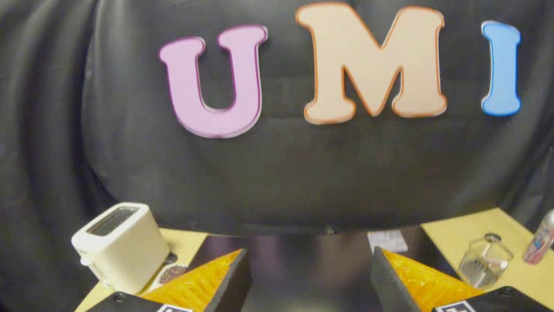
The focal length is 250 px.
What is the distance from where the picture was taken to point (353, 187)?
23.73 inches

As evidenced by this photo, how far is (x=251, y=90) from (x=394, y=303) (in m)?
0.551

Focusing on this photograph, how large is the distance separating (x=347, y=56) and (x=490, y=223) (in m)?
0.665

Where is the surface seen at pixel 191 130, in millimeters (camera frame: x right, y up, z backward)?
(-226, 76, -627)

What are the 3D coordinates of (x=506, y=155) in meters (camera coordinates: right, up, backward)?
(0.658, 0.001, -0.497)

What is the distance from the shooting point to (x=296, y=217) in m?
0.660

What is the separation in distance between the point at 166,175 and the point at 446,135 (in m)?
0.774

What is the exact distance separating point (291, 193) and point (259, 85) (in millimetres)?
318

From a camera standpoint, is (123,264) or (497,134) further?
(497,134)

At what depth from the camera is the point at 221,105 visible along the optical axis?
59.4 cm

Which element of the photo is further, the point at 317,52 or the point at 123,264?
the point at 317,52

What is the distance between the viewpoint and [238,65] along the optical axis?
1.794ft

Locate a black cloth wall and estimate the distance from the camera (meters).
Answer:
(310, 168), 0.604 meters

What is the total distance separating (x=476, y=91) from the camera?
46.2cm

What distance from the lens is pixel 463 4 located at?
385 millimetres

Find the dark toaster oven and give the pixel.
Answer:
(310, 306)

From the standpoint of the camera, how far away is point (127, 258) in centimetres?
38.4

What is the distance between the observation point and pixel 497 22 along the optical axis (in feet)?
1.224

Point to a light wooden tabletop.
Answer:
(546,282)
